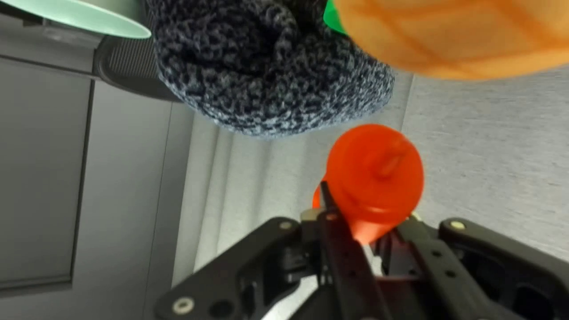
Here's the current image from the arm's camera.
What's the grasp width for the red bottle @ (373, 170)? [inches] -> Width-wise, the red bottle @ (373, 170) comes in at 1.4 in.
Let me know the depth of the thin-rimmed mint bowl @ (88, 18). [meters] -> Along the camera's viewing axis, the thin-rimmed mint bowl @ (88, 18) is 0.440 m out.
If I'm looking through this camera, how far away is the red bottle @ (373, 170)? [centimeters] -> From the lens, the red bottle @ (373, 170) is about 11.8 cm away.
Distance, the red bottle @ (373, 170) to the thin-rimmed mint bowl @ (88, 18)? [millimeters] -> A straight line from the red bottle @ (373, 170) to the thin-rimmed mint bowl @ (88, 18) would be 481 mm long.
